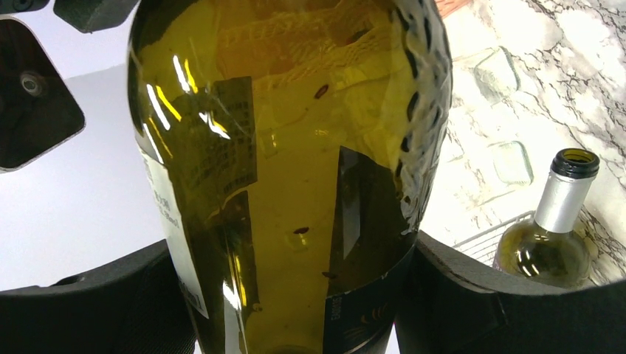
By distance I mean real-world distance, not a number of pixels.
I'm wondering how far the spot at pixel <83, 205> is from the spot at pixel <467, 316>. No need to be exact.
73 cm.
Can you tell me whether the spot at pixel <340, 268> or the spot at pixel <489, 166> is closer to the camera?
The spot at pixel <340, 268>.
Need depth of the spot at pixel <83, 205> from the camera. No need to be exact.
62 cm.
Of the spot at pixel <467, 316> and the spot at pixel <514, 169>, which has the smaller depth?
The spot at pixel <467, 316>.
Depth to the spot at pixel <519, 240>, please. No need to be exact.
30 cm.
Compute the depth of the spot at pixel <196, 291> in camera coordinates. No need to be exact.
8 cm.
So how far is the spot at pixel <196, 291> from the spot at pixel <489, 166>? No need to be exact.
41 cm.
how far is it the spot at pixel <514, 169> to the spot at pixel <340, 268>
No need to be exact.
37 cm.
